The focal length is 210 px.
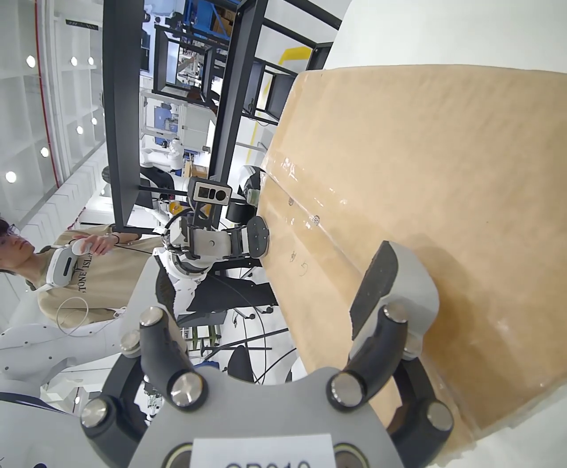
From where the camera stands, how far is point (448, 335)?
8.8 cm

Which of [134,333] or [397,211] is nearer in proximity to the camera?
[134,333]

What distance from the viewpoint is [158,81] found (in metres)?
1.206

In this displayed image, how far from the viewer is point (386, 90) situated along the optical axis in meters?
0.136

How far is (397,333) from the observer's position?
6.5cm

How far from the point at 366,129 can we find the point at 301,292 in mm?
153

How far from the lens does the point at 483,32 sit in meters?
0.201

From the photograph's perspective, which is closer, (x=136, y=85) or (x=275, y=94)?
(x=136, y=85)

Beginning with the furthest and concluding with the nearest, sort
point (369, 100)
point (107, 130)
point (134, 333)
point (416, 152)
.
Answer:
1. point (107, 130)
2. point (369, 100)
3. point (416, 152)
4. point (134, 333)

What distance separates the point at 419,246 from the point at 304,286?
123mm

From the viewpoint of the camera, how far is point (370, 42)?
350 millimetres

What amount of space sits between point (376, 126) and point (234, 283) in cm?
88.9

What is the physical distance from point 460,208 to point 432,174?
0.066ft

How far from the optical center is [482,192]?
85 millimetres

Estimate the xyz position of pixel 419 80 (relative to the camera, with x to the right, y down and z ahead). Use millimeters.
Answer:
(81, -87, 114)

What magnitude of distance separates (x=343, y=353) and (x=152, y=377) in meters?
0.119

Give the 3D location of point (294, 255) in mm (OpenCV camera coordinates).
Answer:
(18, 25, 228)

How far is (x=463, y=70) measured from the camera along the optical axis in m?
0.093

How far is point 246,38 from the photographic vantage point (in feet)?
1.882

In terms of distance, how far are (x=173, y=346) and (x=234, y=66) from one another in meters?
0.892

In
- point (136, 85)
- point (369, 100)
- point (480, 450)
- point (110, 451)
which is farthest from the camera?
point (136, 85)

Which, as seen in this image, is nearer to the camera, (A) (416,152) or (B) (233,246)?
(A) (416,152)

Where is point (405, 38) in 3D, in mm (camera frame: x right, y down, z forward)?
(190, -289, 289)
